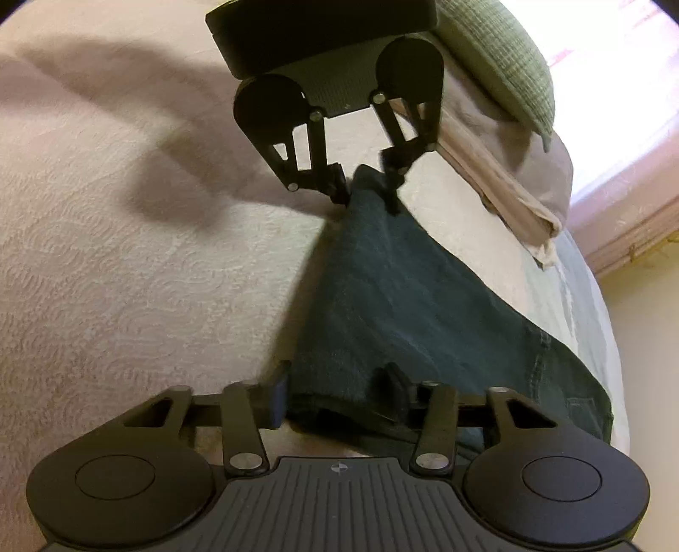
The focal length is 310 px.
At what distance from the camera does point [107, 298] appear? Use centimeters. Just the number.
12.0
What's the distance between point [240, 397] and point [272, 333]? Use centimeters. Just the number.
7.9
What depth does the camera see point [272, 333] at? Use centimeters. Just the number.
16.4
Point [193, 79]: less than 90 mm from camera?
no
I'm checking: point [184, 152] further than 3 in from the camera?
yes
